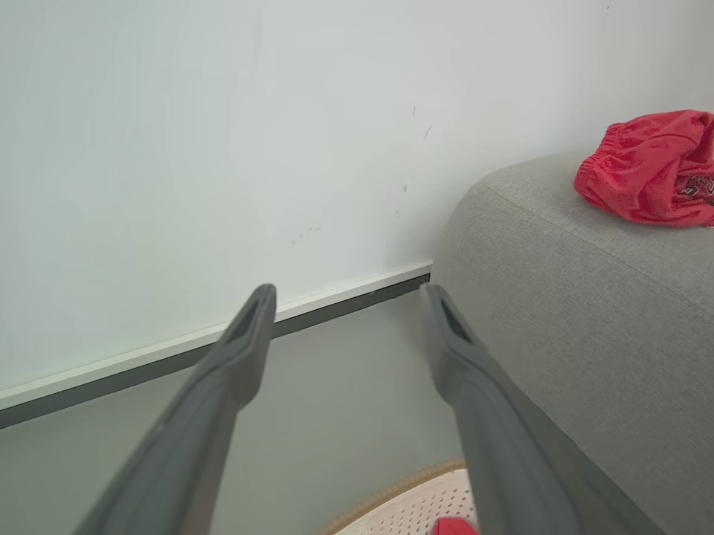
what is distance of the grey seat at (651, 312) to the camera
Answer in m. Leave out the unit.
0.351
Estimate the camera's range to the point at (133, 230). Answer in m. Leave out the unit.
0.455
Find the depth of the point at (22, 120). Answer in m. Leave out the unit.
0.346
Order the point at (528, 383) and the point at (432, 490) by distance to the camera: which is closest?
point at (432, 490)
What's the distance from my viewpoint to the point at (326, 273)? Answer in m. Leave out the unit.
0.655
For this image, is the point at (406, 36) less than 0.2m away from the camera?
no
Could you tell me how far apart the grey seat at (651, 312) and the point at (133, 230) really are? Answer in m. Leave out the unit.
0.593
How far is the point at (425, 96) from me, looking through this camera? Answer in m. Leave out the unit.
0.564
